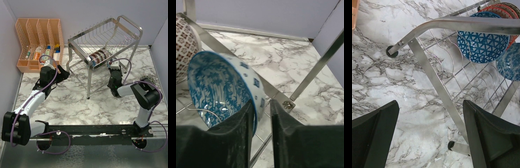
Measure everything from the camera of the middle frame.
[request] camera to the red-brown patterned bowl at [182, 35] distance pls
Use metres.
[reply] 0.174 metres
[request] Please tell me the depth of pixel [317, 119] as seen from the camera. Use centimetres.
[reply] 31.2 centimetres
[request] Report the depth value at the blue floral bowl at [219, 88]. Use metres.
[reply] 0.195 metres
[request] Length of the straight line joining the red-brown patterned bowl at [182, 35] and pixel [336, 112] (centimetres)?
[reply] 36.5 centimetres
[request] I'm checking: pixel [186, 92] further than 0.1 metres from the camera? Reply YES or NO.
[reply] YES
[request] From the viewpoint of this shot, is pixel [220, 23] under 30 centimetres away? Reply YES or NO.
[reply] NO
